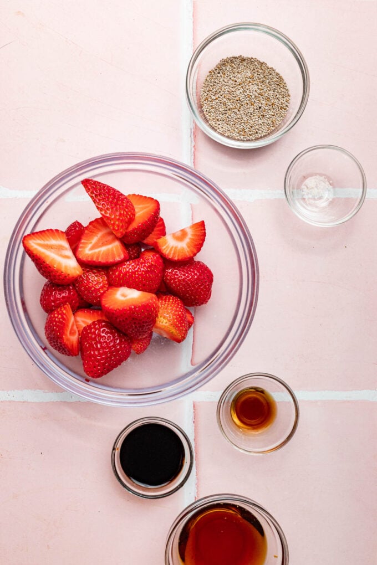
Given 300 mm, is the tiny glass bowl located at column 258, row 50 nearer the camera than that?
no

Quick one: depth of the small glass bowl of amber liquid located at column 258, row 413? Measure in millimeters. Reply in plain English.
From where the picture was taken, the small glass bowl of amber liquid located at column 258, row 413 is about 608 mm away.

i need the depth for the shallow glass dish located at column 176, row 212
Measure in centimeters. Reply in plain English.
The shallow glass dish located at column 176, row 212 lies at roughly 59.8 cm from the camera.

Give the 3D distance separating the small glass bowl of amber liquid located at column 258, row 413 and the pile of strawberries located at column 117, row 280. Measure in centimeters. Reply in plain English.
Between the small glass bowl of amber liquid located at column 258, row 413 and the pile of strawberries located at column 117, row 280, the distance is 14.9 cm.

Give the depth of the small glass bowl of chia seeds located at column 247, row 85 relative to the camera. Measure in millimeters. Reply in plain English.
The z-distance from the camera to the small glass bowl of chia seeds located at column 247, row 85 is 605 mm.

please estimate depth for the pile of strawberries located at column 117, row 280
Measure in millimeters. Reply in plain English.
The z-distance from the camera to the pile of strawberries located at column 117, row 280 is 558 mm.

